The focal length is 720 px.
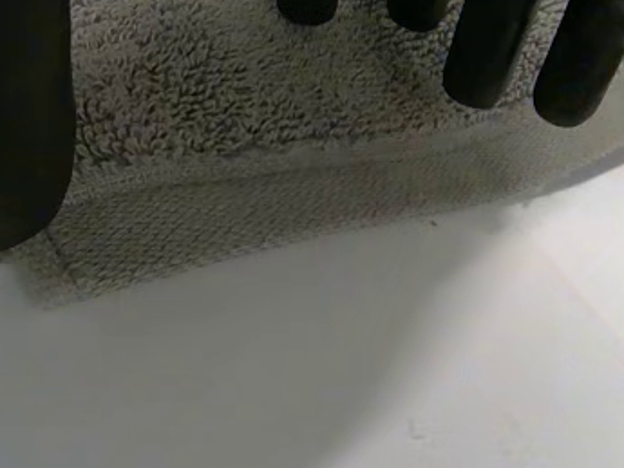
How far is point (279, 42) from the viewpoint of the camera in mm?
160

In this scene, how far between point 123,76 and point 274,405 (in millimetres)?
68

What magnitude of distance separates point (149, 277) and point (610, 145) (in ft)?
0.482

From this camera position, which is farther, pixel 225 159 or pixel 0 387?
pixel 225 159

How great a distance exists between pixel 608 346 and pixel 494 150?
0.054m

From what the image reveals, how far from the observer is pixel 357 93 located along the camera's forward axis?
0.162m

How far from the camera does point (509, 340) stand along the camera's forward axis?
147 mm

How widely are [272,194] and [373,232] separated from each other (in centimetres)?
2.2

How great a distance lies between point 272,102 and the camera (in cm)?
15.0

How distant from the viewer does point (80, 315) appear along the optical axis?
11.4cm

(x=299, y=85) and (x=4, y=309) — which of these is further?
(x=299, y=85)

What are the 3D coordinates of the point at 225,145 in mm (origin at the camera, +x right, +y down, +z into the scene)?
(-17, -18, 140)

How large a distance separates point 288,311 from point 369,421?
0.077 ft

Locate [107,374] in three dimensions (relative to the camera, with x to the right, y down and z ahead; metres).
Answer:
(-0.031, 0.022, 0.110)

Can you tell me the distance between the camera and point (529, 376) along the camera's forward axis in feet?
0.471

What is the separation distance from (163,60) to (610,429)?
0.117m

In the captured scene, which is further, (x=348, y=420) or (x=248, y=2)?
(x=248, y=2)

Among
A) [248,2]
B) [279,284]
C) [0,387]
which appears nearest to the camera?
[0,387]

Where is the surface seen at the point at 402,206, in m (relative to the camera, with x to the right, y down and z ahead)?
(0.020, -0.006, 0.156)

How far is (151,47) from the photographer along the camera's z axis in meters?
0.143

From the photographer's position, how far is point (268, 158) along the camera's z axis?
0.144 meters

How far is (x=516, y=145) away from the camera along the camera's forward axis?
0.185m

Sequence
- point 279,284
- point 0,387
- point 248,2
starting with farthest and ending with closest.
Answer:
point 248,2, point 279,284, point 0,387
